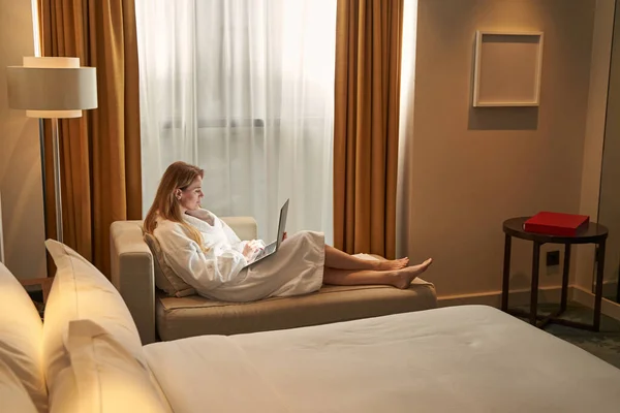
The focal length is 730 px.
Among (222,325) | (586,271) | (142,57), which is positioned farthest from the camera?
(586,271)

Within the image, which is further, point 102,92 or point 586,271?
point 586,271

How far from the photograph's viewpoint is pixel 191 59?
13.8ft

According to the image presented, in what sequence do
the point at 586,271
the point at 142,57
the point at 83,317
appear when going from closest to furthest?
1. the point at 83,317
2. the point at 142,57
3. the point at 586,271

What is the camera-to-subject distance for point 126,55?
3992mm

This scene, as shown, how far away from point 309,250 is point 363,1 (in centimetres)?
160

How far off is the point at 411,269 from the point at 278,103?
1.37 m

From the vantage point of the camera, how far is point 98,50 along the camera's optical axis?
12.9 ft

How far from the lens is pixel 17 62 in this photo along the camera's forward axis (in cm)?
373

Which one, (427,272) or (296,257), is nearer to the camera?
(296,257)

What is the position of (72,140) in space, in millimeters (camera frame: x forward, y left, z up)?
(3953, 1283, 355)

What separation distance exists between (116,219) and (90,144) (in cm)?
44

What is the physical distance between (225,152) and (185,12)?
84 cm

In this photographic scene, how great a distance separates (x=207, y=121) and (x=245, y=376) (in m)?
2.35

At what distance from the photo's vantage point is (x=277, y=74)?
14.5ft

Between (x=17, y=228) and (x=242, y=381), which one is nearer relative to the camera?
(x=242, y=381)

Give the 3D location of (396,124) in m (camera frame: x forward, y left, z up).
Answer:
(4.52, -0.53, 0.51)

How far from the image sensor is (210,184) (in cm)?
441

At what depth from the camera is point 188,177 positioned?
12.2 feet

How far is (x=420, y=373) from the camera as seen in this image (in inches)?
92.4

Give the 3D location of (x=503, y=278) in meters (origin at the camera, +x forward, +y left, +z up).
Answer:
(4.52, -1.20, -0.44)

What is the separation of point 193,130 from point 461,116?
64.3 inches

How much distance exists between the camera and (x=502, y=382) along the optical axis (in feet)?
7.43
